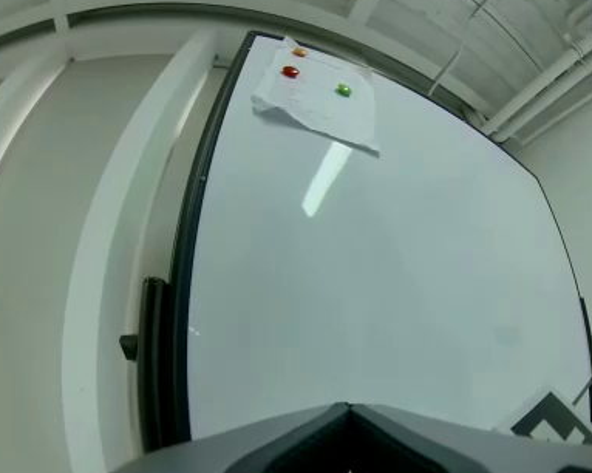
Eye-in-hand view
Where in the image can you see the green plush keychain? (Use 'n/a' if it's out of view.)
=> n/a
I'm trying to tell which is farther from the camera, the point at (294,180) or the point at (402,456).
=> The point at (294,180).
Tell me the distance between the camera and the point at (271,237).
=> Approximately 25.4 centimetres.
